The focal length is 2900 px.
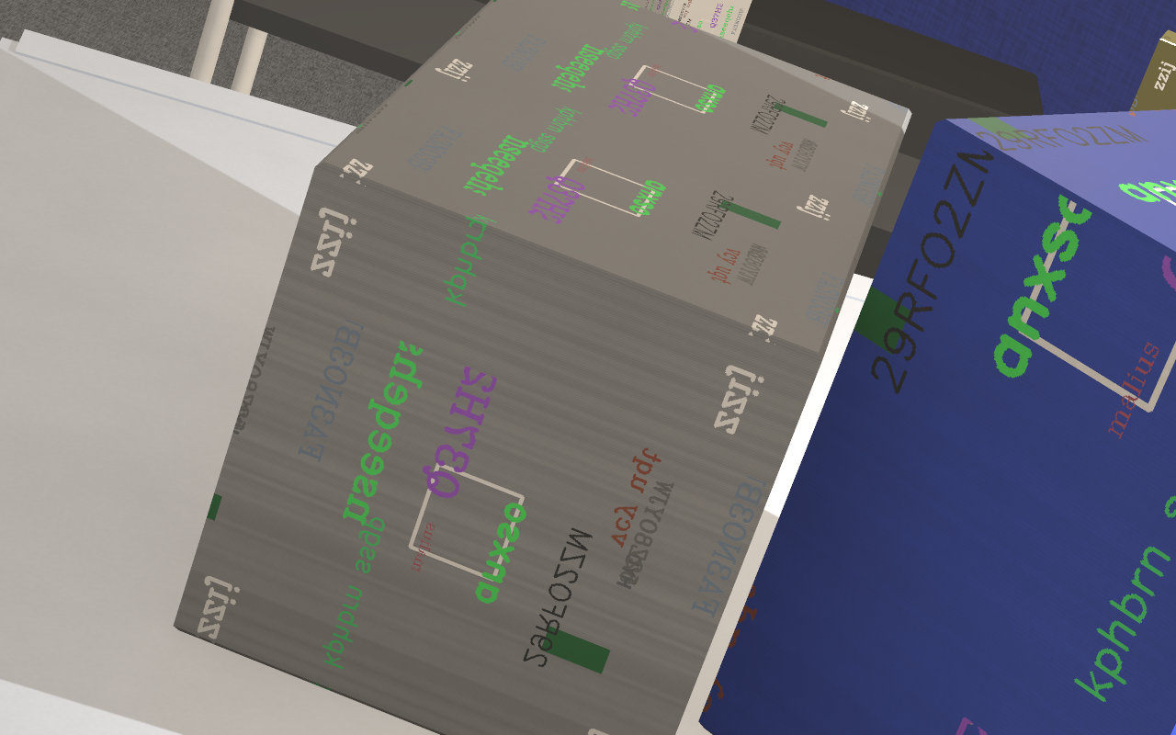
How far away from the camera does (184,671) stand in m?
0.384

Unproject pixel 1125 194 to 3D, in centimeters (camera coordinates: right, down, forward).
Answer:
(6.9, -2.2, 37.5)

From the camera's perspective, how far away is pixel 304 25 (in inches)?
78.79

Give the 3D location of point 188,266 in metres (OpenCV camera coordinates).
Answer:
(-0.069, -0.017, 0.504)

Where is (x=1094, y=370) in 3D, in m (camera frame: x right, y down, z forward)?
(0.064, 0.000, 0.367)

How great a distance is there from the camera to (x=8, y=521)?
1.328 feet

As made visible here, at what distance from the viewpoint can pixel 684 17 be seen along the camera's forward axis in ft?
6.516

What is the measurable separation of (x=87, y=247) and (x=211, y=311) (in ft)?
0.085

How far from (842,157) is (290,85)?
3.971 m

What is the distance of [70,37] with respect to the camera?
4.242m

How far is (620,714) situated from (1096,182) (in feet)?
0.306

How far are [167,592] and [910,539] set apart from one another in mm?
102

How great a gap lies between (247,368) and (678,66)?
8.7cm

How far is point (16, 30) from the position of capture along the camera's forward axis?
419.4 cm

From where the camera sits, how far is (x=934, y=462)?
38.4 centimetres

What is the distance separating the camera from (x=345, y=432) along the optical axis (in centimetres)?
37.7

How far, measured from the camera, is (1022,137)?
1.258 feet
